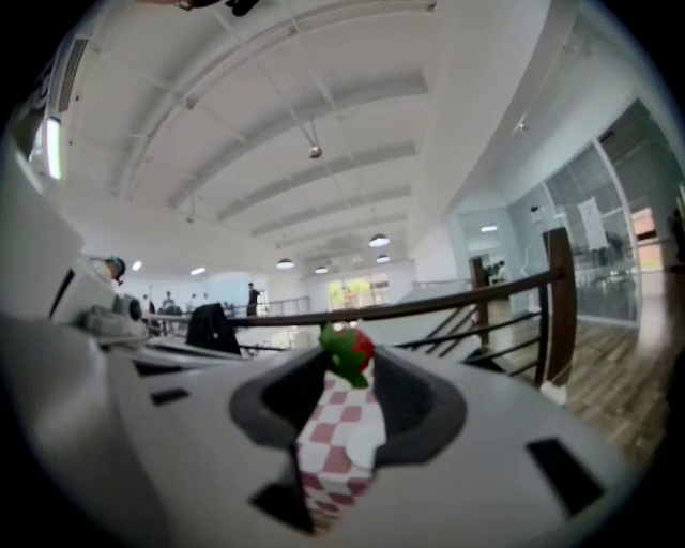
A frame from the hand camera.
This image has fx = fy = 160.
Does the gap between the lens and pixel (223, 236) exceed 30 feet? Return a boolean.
False

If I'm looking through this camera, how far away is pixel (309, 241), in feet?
18 feet.

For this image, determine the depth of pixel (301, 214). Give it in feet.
16 feet.

